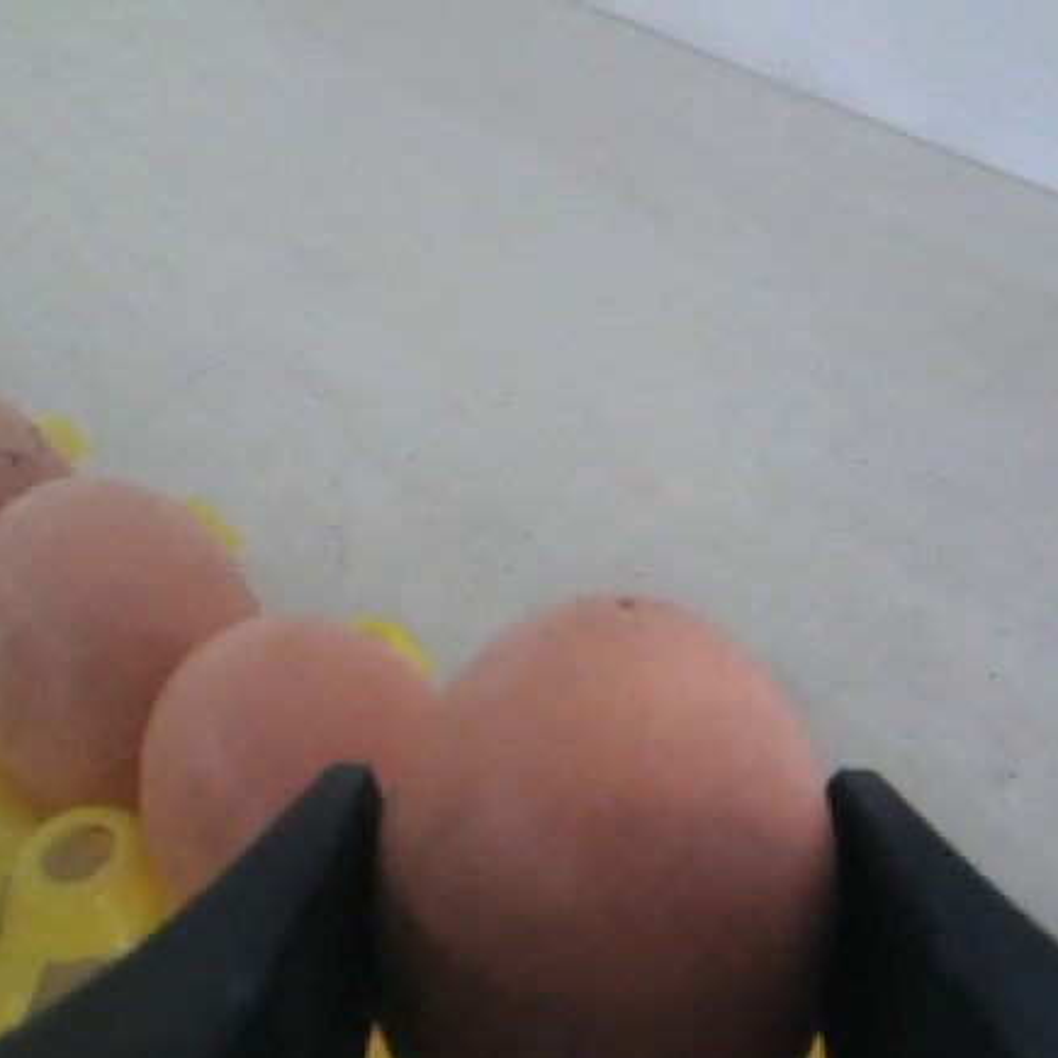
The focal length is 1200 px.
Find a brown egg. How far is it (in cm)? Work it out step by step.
Pixel: (606, 850)
Edges: (383, 882), (833, 882)
Size in pixels = 833 - 383 = 450 px
Physical size ≈ 3.8 cm
Distance = focal length · physical size / size in pixels = 1200 · 3.8 / 450 = 10.1 cm
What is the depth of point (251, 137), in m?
0.417
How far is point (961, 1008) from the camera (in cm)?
7.9
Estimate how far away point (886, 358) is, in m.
0.320
